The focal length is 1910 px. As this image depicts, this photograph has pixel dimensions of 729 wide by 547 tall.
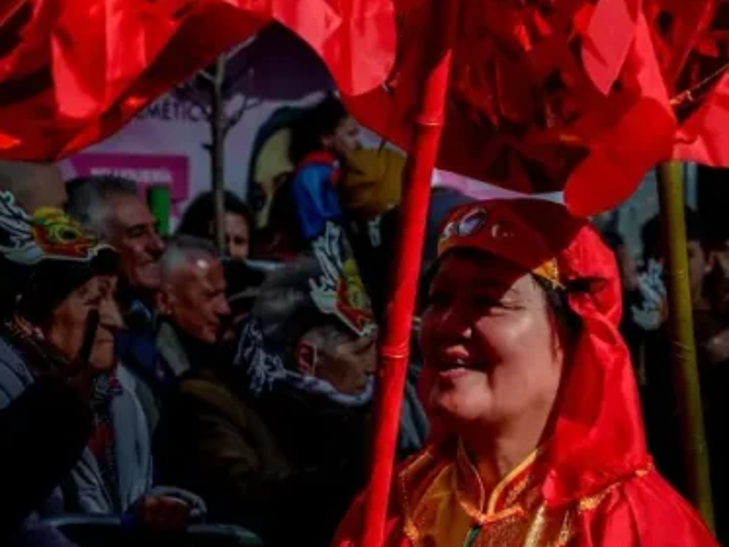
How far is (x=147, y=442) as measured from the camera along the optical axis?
5159 millimetres

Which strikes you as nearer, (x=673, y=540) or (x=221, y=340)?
(x=673, y=540)

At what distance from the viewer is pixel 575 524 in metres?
3.40

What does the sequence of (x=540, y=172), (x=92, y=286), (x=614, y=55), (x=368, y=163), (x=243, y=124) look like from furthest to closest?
(x=243, y=124) > (x=368, y=163) > (x=92, y=286) > (x=540, y=172) > (x=614, y=55)

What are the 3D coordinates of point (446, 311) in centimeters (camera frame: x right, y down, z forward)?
(15, 7, 352)

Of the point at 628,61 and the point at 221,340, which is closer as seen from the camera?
the point at 628,61

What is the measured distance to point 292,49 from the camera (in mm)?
8941

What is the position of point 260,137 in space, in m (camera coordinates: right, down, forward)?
(-0.48, -0.63, 8.93)

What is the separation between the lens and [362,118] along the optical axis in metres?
3.32

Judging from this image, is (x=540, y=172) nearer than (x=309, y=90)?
Yes

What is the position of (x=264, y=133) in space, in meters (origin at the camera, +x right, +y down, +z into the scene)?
(-0.46, -0.65, 8.93)

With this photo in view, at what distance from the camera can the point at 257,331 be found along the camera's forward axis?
5.35 meters

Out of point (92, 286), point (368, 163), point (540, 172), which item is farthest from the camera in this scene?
point (368, 163)

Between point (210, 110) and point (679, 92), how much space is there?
5.42 m

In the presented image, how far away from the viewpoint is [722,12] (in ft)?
11.2

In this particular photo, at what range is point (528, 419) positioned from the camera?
3.51m

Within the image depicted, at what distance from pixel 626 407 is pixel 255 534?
5.18ft

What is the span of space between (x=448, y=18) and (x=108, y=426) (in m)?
2.23

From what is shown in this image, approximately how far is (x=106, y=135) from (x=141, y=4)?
24cm

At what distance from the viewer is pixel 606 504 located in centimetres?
340

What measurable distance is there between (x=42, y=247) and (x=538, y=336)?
1817 mm

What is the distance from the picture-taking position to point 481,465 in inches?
141

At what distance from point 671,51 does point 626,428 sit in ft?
2.23
